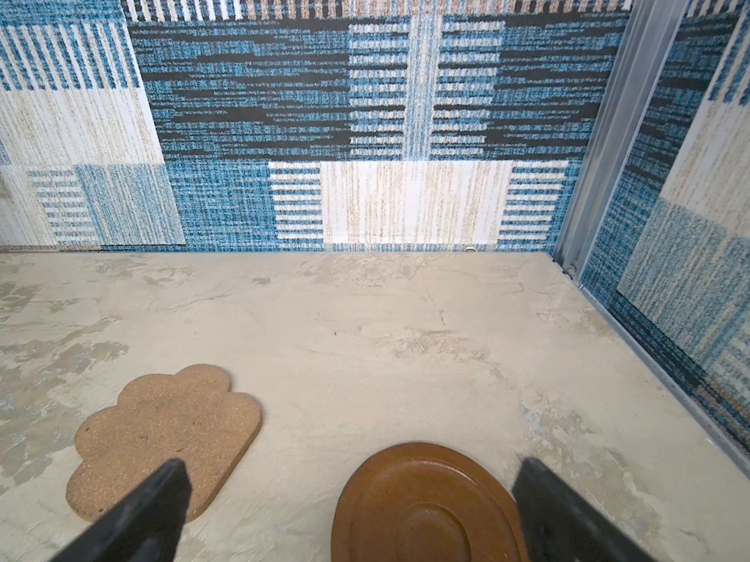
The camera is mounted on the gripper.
After going 0.2 m forward, am I still short of the brown wooden coaster @ (180,415)? Write 1 for yes and 0 for no. -> 0
What lateral offset do the fingertips have to make up to be aligned with the brown wooden coaster @ (180,415)? Give it in meters. -> Something like 0.126 m left.
